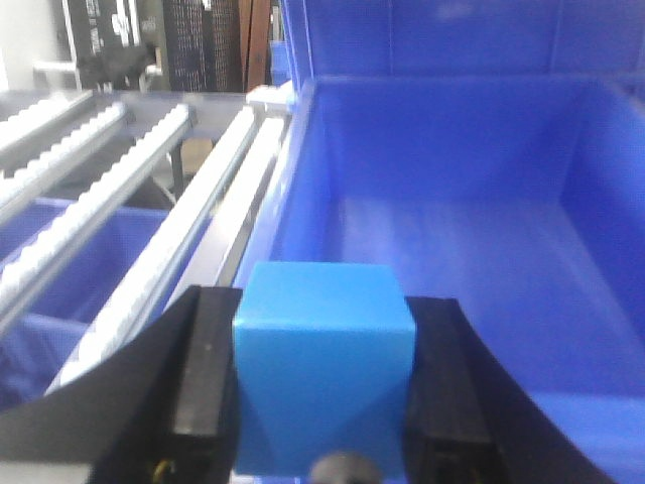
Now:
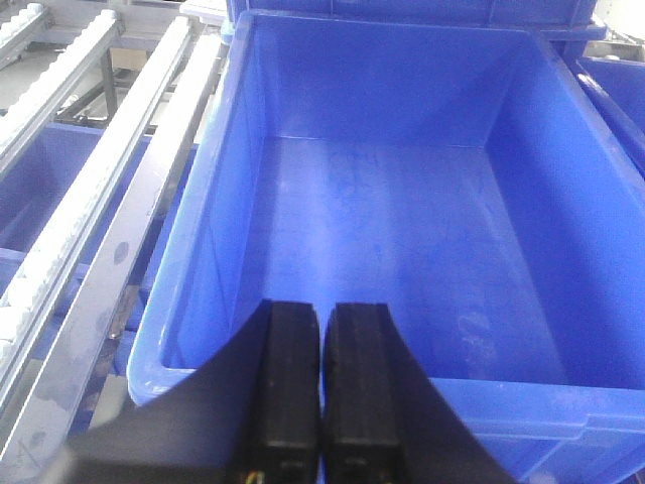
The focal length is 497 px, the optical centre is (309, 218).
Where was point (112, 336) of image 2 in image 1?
hidden
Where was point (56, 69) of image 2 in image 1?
[135, 153]
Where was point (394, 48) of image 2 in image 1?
[456, 104]
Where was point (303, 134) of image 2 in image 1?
[367, 195]
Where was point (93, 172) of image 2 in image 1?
[164, 238]
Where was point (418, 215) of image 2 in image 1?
[495, 268]
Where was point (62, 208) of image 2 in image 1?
[135, 270]
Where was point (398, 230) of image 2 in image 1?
[475, 283]
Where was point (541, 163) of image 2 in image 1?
[629, 204]
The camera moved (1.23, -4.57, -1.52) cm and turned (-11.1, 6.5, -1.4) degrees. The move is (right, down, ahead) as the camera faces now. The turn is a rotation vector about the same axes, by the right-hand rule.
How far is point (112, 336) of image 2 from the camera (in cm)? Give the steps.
In image 1: hidden, so can't triangulate
Depth by eye ≈ 43.5 cm
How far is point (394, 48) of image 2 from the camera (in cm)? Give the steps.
In image 1: (456, 104)
Lens distortion: small
Corrected for the turn = (456, 104) rotated by (11.1, -6.5, 1.4) degrees = (408, 5)
Disparity in y = 5 - 48 = -43 px
Pixels from centre = 5 - 218 = -213 px
Depth = (focal length * move down - pixels from centre * move ahead) / disparity = (497 * (-4.57) - (-213) * (-1.52)) / (-43) = (-2271.29 - 323.76) / (-43) = -2595.05 / (-43) = 60.4 cm
